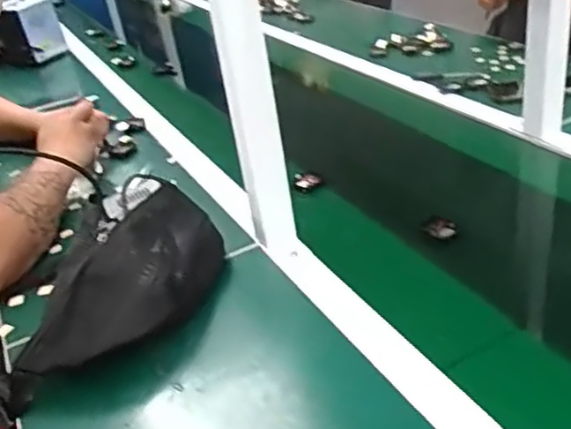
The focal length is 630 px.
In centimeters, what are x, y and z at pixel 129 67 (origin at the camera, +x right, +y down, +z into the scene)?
(-38.1, -36.0, 156.0)

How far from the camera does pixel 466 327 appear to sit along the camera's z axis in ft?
1.896

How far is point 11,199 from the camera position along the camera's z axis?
0.808 meters

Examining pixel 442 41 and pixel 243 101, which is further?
pixel 442 41

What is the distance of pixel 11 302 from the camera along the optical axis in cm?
74.9

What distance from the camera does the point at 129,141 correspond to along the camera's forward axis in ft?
3.645

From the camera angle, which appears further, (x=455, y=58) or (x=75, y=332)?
(x=455, y=58)

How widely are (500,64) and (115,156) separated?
0.745 metres

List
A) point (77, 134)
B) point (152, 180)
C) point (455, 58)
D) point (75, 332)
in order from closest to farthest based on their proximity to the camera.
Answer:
point (75, 332), point (152, 180), point (77, 134), point (455, 58)

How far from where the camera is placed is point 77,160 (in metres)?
0.979

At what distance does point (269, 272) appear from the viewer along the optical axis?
2.534 ft

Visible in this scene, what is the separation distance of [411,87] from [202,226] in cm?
58.2

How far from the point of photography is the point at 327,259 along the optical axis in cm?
70.3

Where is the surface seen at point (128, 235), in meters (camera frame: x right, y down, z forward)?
(-0.168, 0.022, 0.683)

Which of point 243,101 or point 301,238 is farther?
point 301,238

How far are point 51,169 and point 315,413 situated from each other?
514 millimetres

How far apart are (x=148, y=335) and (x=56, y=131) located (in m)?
0.488

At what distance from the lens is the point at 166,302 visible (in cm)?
62.6

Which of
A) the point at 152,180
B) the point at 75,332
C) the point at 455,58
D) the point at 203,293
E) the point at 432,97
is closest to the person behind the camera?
the point at 75,332

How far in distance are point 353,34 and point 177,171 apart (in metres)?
1.154

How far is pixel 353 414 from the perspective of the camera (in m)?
0.810

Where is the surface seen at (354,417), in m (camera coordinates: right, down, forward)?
(0.090, 0.262, 0.809)

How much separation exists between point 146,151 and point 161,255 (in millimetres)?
455
